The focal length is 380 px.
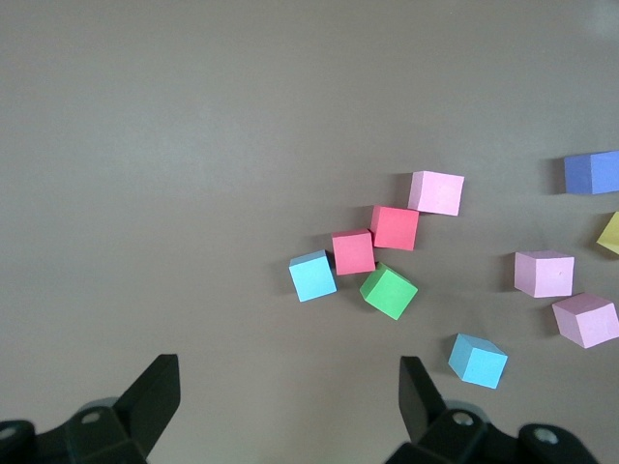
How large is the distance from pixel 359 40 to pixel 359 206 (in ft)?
0.865

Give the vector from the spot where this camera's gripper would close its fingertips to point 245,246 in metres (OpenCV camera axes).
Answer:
(-0.103, -0.044, 0.469)

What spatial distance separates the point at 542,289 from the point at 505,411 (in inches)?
9.98

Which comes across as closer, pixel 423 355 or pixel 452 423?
pixel 452 423

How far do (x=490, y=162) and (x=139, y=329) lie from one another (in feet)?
2.174

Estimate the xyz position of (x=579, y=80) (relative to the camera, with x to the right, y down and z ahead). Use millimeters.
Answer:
(432, -252, 601)

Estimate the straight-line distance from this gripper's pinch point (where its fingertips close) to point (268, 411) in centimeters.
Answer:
57.4

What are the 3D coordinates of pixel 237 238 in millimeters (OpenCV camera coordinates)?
(-126, 4, 631)

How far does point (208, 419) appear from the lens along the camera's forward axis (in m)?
0.676

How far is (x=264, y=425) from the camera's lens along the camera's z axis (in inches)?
26.70

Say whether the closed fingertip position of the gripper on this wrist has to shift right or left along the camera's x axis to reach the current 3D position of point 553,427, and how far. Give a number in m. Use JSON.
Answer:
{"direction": "right", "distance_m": 0.075}

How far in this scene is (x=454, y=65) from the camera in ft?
1.957

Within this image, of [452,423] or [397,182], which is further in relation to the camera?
[397,182]

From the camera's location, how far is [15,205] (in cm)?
62.1

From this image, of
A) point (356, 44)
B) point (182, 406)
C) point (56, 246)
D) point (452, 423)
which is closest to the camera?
point (452, 423)

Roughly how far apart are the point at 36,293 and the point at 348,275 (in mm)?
540

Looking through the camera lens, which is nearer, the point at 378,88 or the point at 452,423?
the point at 452,423

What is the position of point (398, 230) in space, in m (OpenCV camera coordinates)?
(0.132, -0.008, 0.572)

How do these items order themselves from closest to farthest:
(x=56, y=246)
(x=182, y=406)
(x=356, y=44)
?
1. (x=356, y=44)
2. (x=56, y=246)
3. (x=182, y=406)

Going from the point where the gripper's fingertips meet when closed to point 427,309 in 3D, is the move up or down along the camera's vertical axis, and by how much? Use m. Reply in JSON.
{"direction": "down", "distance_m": 0.066}

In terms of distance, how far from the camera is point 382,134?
61.0cm

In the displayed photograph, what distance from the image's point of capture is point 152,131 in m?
0.607

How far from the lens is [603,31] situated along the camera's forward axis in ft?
1.941

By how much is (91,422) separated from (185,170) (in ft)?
1.830

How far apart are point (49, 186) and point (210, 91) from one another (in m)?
0.312

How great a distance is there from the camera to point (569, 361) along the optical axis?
66.6cm

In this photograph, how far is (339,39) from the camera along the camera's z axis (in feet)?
1.936
